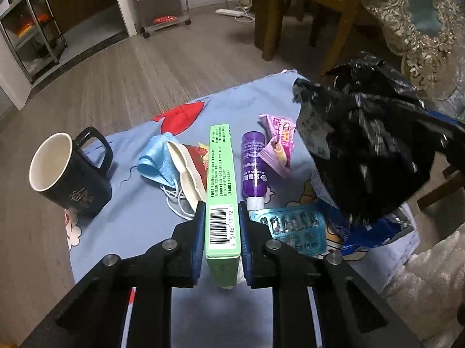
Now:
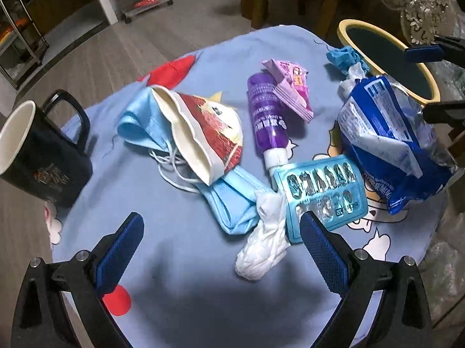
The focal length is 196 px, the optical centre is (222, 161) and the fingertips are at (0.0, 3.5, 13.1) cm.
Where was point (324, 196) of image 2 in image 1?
[287, 235]
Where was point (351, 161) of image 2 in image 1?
[317, 209]
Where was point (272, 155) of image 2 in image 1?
[252, 201]
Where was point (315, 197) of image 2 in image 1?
[280, 236]
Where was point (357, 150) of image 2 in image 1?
[322, 202]
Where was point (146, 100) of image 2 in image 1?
[161, 148]
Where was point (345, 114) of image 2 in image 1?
[316, 172]
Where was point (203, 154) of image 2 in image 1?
[200, 199]
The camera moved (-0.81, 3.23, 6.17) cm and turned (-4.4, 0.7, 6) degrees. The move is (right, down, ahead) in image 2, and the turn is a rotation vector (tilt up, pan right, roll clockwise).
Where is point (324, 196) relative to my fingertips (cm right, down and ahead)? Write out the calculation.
In image 1: (287, 235)
Lens distortion: significant, but it mostly cancels in the depth
Without the rotation = (287, 235) rotated by (4.4, -0.7, -6) degrees = (289, 211)
Disparity in x = 289 − 324 = -35 px
Pixels from centre = 289 − 222 = 67 px
Depth = (focal length × move right − pixels from centre × move ahead) ÷ disparity = (196 × (-0.81) − 67 × 6.17) ÷ (-35) = (-158.76 − 413.39) ÷ (-35) = -572.15 ÷ (-35) = 16.3 cm
Right of the camera ≈ 9.5 cm
Down from the camera ≈ 3.2 cm
Offset = (right, down, depth) − fingertips = (9.5, 3.2, 16.3) − (0.0, 3.5, 13.1) = (9.5, -0.3, 3.2) cm
Between the fingers? no
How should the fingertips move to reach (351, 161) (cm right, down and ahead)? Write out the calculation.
In image 1: (317, 209)
Lens distortion: too large to triangulate
Estimated depth ≈ 16.9 cm
Right of the camera ≈ 13.3 cm
Down from the camera ≈ 0.0 cm
Offset = (right, down, depth) − fingertips = (13.3, 0.0, 16.9) − (0.0, 3.5, 13.1) = (13.3, -3.5, 3.8) cm
Between the fingers? no
